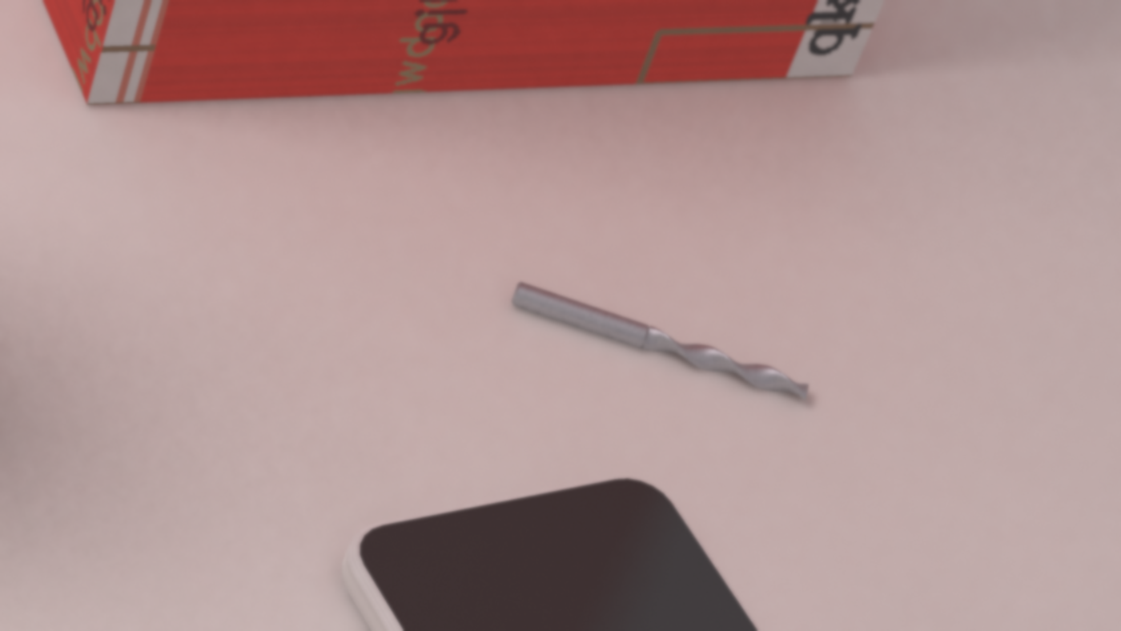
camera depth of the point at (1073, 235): 95.5 centimetres
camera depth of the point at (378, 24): 90.3 centimetres
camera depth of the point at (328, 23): 89.7 centimetres
